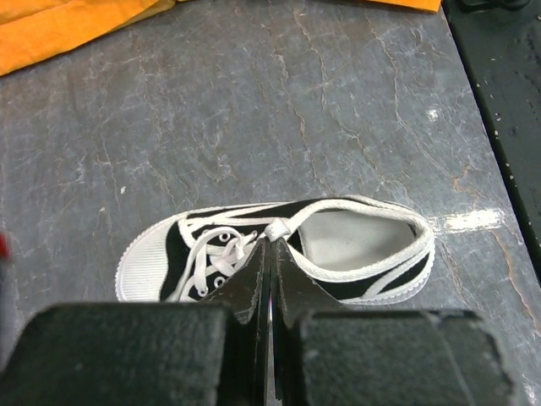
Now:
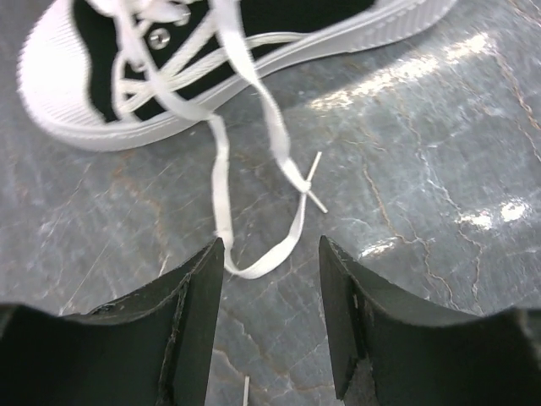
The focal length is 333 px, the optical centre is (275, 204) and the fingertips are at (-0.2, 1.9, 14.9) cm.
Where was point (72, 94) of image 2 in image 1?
[148, 291]
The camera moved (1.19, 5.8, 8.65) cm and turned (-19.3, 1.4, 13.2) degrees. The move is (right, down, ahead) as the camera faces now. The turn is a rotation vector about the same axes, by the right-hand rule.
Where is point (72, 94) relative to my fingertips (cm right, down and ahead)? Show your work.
Same point in image 1: (148, 291)
Lens distortion: small
Without the rotation = (148, 291) rotated by (19.3, -1.4, -13.2) degrees = (154, 205)
Parallax in y = 205 - 94 = 111 px
Pixels from centre = 205 - 204 = 1 px
Depth = (focal length · move down - pixels from centre · move ahead) / parallax = (333 · 5.8 - 1 · 8.65) / 111 = (1931.4 - 8.65) / 111 = 1922.75 / 111 = 17.3 cm
Right of the camera ≈ -10.7 cm
Down from the camera ≈ -5.8 cm
Offset = (right, down, depth) - fingertips = (-10.7, -5.8, 17.3) - (-0.2, 1.9, 14.9) = (-10.5, -7.7, 2.4) cm
Between the fingers? no
